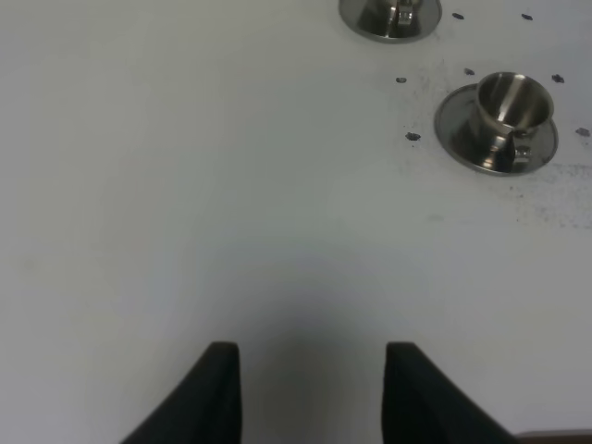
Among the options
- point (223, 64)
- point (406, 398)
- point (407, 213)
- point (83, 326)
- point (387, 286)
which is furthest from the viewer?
point (223, 64)

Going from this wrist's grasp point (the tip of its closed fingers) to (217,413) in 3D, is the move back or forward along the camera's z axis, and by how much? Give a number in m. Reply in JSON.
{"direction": "back", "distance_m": 0.027}

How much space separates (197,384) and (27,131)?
0.394 metres

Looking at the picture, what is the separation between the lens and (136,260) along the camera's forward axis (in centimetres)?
38.0

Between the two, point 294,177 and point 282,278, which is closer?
point 282,278

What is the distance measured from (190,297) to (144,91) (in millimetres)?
188

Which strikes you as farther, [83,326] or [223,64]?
[223,64]

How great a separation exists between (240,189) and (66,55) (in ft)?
0.653

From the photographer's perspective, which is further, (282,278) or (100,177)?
(100,177)

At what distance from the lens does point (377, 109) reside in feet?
1.523

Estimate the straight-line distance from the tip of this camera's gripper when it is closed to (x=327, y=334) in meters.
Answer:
0.242

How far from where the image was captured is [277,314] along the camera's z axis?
1.202 ft

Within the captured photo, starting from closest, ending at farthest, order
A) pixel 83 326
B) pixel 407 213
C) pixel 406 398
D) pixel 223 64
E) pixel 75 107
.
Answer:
pixel 406 398, pixel 83 326, pixel 407 213, pixel 75 107, pixel 223 64

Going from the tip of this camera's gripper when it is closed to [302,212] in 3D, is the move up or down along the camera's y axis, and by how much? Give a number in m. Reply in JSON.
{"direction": "up", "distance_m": 0.040}

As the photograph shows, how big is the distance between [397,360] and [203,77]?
402 mm

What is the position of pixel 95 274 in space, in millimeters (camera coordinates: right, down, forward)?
(-136, 32, 373)

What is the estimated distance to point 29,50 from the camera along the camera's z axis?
47.5cm

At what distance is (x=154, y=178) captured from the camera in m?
0.415

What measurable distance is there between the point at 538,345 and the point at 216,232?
0.227 metres

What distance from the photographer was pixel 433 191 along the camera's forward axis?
1.393 ft

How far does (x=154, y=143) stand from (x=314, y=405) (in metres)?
0.229

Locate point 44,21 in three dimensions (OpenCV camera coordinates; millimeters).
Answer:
(-223, -178, 493)

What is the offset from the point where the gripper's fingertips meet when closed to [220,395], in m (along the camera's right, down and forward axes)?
(-0.017, 0.000, -0.025)

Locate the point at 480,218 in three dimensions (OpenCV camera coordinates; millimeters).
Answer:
(132, -5, 414)

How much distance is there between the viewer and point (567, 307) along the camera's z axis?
1.249ft

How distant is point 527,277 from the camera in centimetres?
39.1

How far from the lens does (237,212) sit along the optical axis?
0.405 metres
